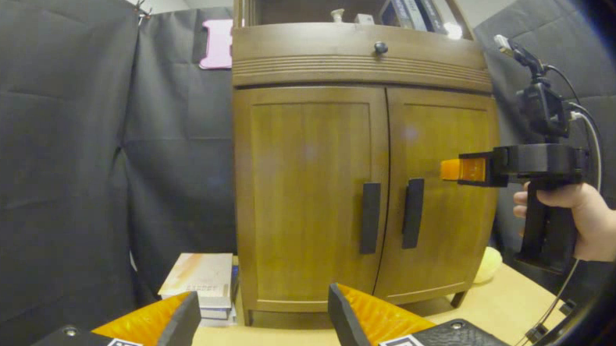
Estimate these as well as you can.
Relative to the camera, the spot at (194, 72) sits at a depth of 97 centimeters.
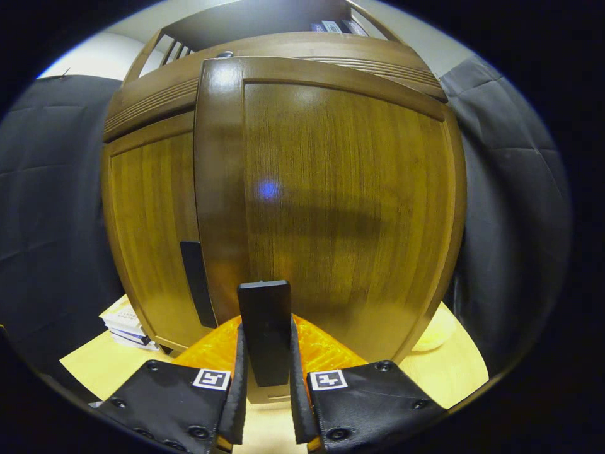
Relative to the camera, the spot at (401, 314) sits at a depth of 14 centimeters.
